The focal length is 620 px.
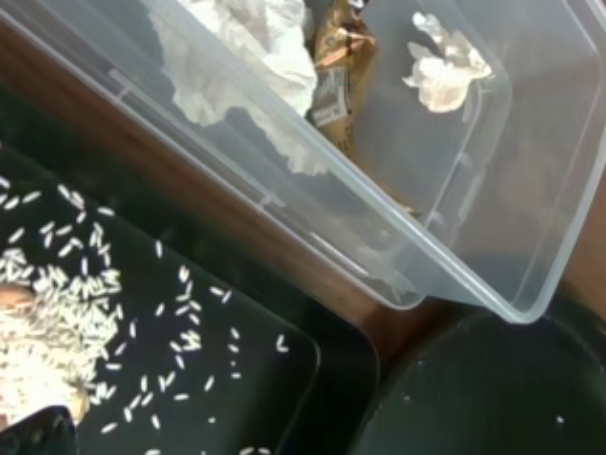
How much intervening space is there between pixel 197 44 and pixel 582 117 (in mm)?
237

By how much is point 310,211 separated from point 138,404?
122 mm

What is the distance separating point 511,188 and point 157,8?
23.9 centimetres

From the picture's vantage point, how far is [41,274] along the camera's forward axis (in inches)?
10.65

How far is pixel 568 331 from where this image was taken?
45.7 centimetres

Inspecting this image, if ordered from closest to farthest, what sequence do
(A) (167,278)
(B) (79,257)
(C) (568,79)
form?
(B) (79,257) → (A) (167,278) → (C) (568,79)

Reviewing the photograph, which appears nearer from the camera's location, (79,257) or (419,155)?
(79,257)

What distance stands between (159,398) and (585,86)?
291 millimetres

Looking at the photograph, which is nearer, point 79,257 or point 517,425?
point 79,257

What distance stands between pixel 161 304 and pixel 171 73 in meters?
0.10

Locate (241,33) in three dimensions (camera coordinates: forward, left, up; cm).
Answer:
(28.7, 2.7, 8.8)

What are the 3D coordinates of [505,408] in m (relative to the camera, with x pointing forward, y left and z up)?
(0.424, -0.143, -0.127)

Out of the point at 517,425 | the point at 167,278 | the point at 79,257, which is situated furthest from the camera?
the point at 517,425

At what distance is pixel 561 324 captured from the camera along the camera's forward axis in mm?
452

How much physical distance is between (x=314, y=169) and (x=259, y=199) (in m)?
0.08

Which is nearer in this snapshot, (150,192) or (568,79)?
(150,192)

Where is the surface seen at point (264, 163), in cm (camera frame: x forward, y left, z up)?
(30.8, 1.8, 3.1)

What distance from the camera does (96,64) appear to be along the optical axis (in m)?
0.28

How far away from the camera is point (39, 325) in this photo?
267 mm

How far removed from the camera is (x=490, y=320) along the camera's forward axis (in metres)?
0.42

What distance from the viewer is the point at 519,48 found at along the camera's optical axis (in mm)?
383

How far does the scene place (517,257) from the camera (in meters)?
0.32

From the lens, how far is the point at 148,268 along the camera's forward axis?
295 millimetres
